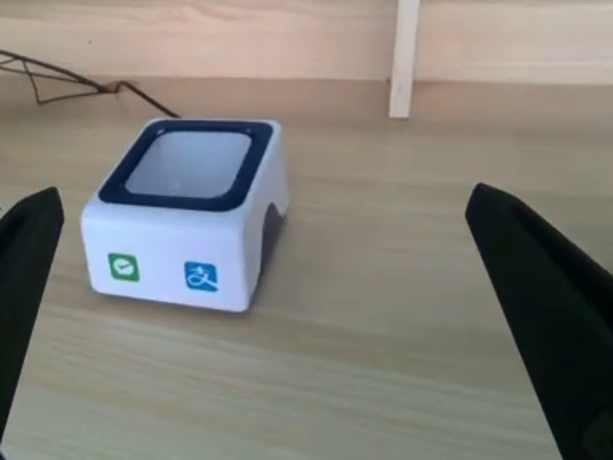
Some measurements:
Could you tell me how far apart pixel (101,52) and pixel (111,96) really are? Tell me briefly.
The Euclidean distance from pixel (101,52) to pixel (111,96) measures 95 mm.
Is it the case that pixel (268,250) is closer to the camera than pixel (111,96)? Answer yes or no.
yes
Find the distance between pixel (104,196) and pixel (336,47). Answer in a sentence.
The direct distance between pixel (104,196) and pixel (336,47) works out to 374 mm.
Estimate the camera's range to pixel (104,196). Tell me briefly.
The image puts pixel (104,196) at a depth of 271 mm.
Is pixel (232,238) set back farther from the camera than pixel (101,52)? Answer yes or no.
no
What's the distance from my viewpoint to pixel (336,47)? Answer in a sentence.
The distance from the camera to pixel (336,47) comes out to 569 mm.
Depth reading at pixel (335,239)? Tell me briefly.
Pixel (335,239) has a depth from the camera of 341 mm.
